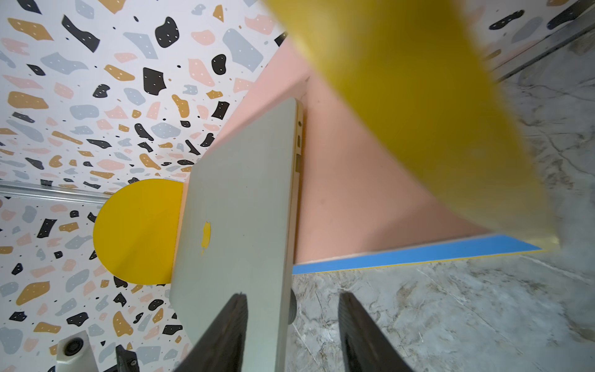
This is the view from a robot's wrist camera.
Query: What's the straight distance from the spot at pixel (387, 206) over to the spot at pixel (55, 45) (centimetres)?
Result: That's roughly 51 cm.
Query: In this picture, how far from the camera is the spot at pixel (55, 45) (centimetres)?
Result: The spot at pixel (55, 45) sits about 32 cm away.
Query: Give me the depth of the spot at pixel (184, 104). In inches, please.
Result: Estimated at 17 in.
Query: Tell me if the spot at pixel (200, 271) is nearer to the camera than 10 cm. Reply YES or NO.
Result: NO
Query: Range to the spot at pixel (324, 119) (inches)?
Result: Approximately 5 in.
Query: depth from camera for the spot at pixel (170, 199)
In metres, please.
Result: 0.45 m from the camera.
